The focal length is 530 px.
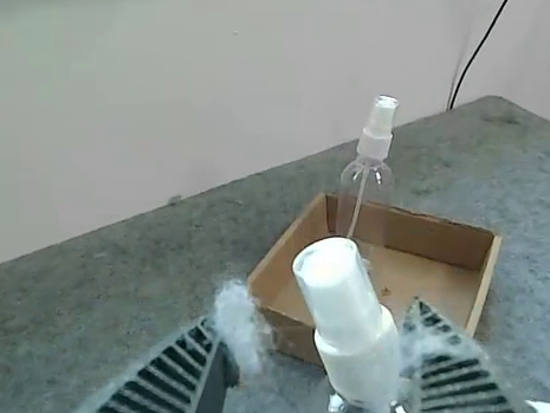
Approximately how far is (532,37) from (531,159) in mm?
241

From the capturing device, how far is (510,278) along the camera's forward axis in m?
0.436

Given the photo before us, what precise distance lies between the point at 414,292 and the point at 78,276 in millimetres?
283

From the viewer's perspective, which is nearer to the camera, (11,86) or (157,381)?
(157,381)

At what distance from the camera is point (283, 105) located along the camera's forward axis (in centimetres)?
56.3

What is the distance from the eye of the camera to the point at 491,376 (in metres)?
0.095

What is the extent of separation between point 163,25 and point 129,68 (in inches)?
1.81

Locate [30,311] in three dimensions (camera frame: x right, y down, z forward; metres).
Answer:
(-0.196, 0.084, 0.424)

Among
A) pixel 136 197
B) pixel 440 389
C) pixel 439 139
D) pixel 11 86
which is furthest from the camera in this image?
pixel 439 139

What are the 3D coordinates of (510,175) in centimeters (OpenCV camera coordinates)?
(24.7, -3.2, 57.0)

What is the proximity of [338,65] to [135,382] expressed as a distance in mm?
523

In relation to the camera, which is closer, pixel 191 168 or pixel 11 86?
pixel 11 86

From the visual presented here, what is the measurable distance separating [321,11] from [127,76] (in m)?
0.206

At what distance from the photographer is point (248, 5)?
49.2cm

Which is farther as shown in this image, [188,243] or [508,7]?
[508,7]

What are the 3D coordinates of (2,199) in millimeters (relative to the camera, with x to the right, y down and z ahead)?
(-225, -6, 440)

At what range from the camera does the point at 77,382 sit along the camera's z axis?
0.363 metres

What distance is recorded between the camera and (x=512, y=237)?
0.483 m

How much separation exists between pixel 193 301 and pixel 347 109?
0.304 meters

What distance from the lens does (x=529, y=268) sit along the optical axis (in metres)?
0.447

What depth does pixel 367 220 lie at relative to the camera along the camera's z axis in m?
0.437

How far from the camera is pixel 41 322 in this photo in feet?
1.355

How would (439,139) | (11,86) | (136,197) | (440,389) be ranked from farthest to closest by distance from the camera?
1. (439,139)
2. (136,197)
3. (11,86)
4. (440,389)
